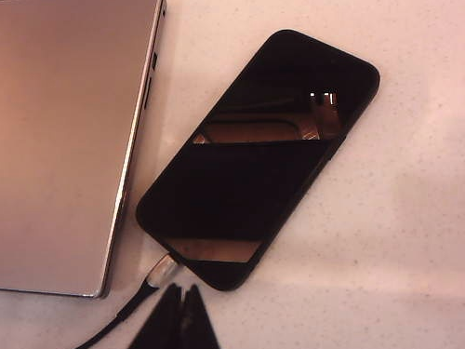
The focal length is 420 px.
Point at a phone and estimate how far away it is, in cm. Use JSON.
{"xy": [261, 158], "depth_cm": 25.5}
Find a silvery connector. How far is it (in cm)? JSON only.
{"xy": [162, 270], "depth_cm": 24.4}
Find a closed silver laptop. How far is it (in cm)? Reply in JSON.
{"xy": [24, 129], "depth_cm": 29.0}
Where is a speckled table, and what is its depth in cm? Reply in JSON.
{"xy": [424, 223], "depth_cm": 22.8}
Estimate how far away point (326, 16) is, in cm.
30.1
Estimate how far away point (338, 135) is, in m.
0.250
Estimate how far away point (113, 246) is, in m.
0.244
